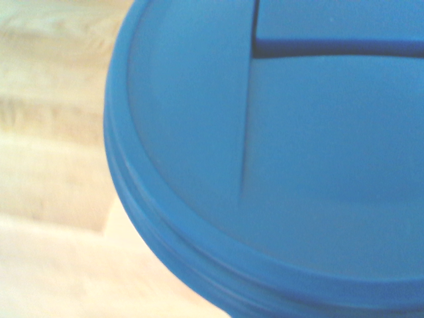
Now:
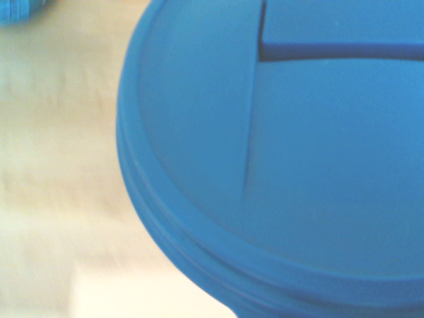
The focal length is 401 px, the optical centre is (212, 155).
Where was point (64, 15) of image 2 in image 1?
out of view
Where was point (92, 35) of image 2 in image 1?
out of view
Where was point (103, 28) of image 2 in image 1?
out of view
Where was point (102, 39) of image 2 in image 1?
out of view
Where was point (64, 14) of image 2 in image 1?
out of view
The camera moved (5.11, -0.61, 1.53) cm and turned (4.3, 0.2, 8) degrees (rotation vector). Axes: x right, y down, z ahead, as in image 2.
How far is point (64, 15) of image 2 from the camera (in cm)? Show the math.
Match in image 1: out of view, so can't triangulate
Estimated depth ≈ 57.5 cm
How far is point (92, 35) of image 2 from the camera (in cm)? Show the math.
Match in image 1: out of view, so can't triangulate
Estimated depth ≈ 55.9 cm
